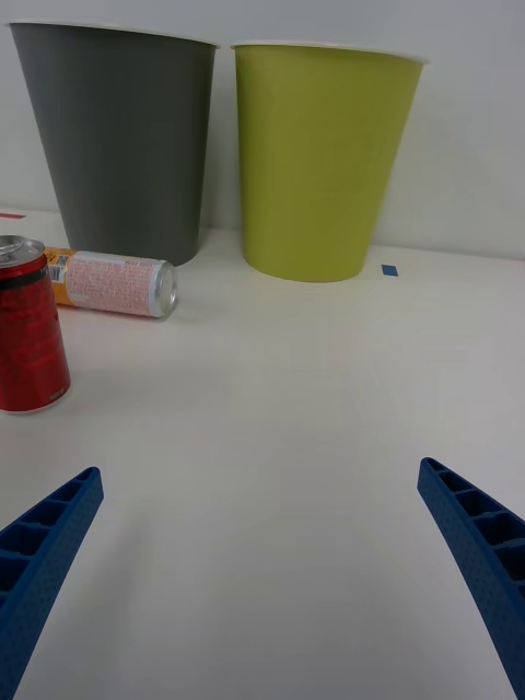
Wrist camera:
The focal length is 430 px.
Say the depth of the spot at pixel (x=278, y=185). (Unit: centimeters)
Approximately 45.3 centimeters
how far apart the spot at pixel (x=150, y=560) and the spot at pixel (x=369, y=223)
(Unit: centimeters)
Approximately 42.4 centimeters
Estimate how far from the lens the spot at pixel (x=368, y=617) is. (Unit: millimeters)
Approximately 188 millimeters
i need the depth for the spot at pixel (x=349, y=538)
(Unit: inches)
Approximately 8.7 inches
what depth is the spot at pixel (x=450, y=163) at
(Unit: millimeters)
Approximately 578 millimeters
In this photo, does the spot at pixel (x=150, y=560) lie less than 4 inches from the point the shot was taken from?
No
